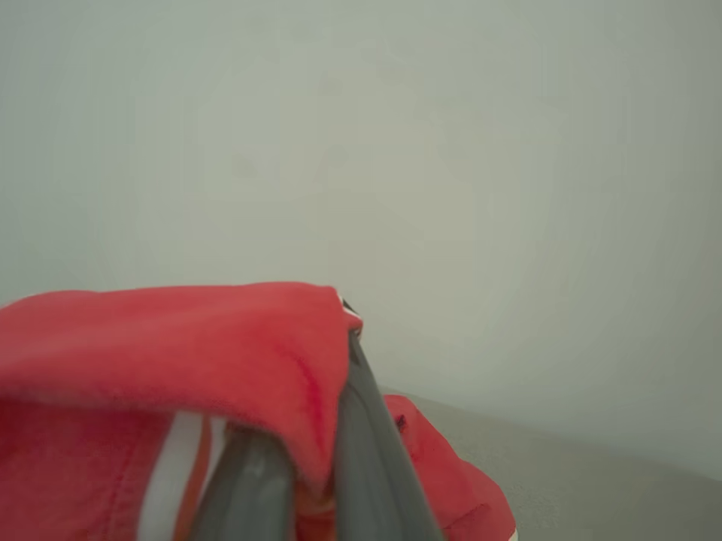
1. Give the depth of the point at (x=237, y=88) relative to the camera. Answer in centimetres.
about 58.6 centimetres
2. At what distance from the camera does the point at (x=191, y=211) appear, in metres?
about 0.639 metres
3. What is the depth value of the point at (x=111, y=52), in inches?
about 22.5 inches
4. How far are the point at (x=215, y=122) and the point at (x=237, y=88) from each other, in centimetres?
about 6.5 centimetres
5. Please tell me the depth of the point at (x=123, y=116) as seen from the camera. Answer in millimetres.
about 598 millimetres
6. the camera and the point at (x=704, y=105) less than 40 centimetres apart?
no
